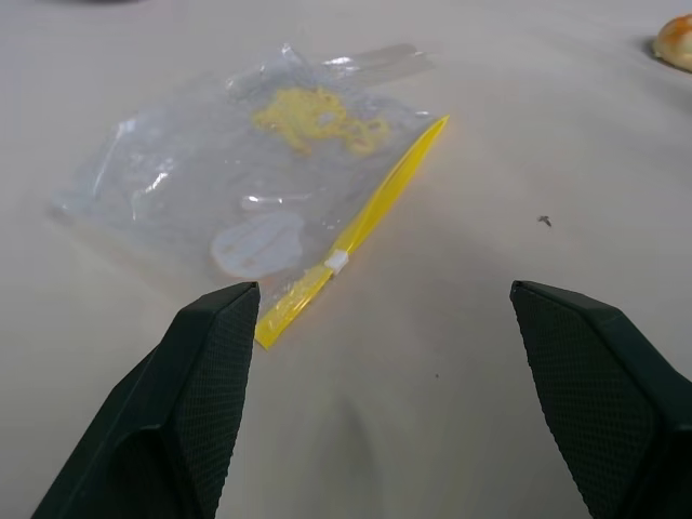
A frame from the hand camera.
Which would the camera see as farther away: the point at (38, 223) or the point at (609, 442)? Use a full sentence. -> Of the point at (38, 223) and the point at (609, 442), the more distant from the viewpoint is the point at (38, 223).
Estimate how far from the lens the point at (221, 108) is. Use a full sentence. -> Along the camera's viewing axis, the point at (221, 108) is 26.4 cm out.
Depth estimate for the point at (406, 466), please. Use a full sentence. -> The estimated depth of the point at (406, 466) from the camera is 13.6 cm.
